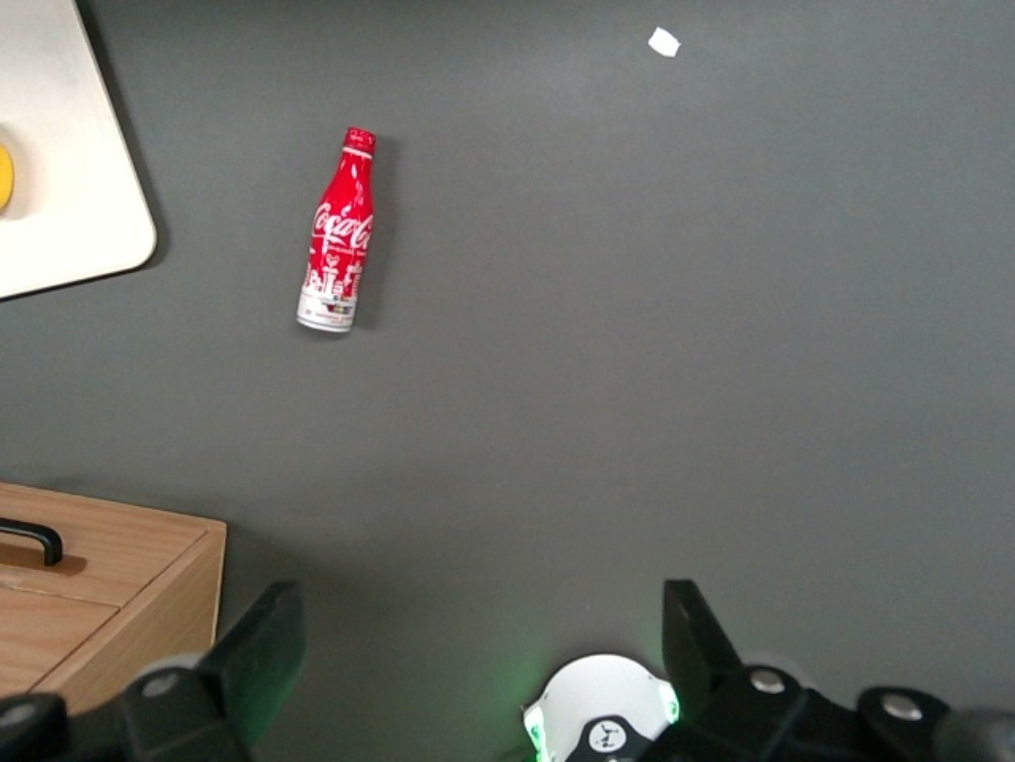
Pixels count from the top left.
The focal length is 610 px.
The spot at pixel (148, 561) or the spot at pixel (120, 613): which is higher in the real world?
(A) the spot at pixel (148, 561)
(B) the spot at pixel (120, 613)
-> (B) the spot at pixel (120, 613)
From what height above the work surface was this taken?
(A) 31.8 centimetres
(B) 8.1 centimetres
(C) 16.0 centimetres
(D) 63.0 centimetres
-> (D) 63.0 centimetres
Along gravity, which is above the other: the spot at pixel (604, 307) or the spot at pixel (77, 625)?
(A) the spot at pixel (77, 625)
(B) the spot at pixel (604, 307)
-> (A) the spot at pixel (77, 625)
